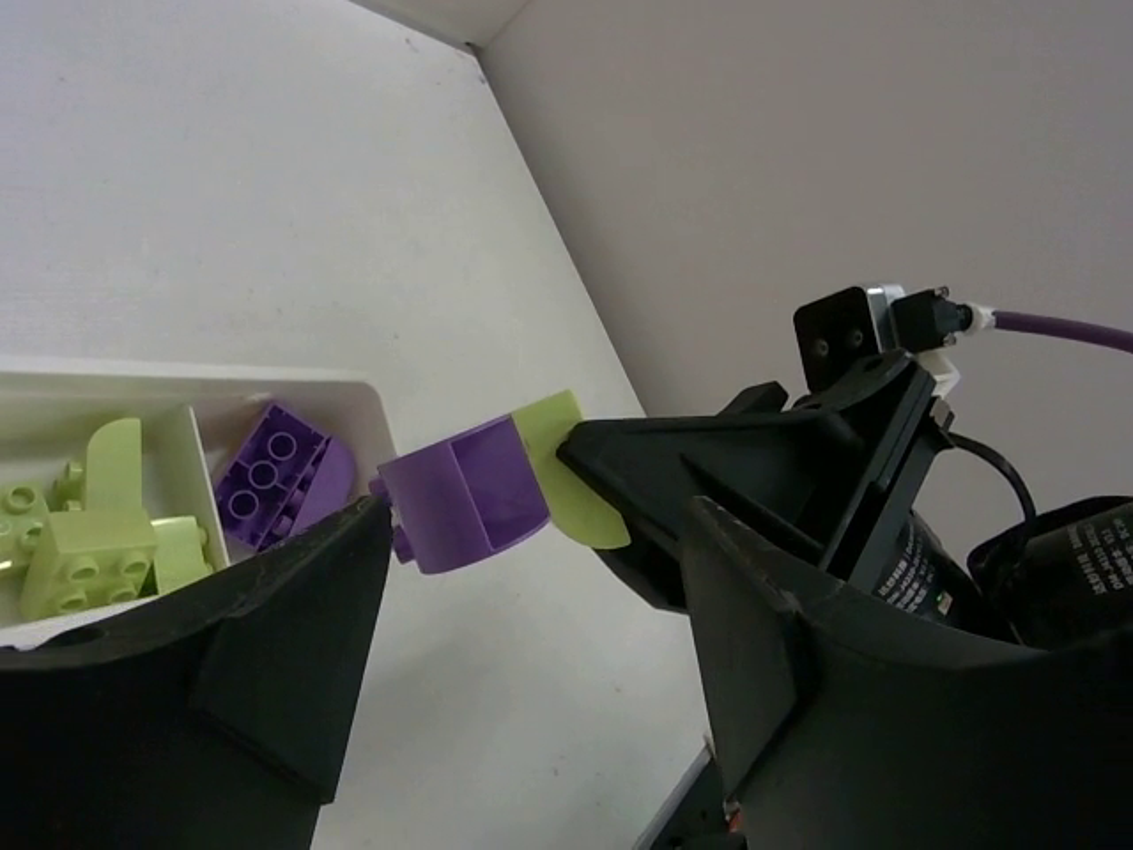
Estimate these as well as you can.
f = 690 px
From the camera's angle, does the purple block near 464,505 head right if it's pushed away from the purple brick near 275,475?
yes

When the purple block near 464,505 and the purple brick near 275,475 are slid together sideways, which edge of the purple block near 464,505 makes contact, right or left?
left

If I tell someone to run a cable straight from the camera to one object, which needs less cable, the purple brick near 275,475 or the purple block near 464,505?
the purple block

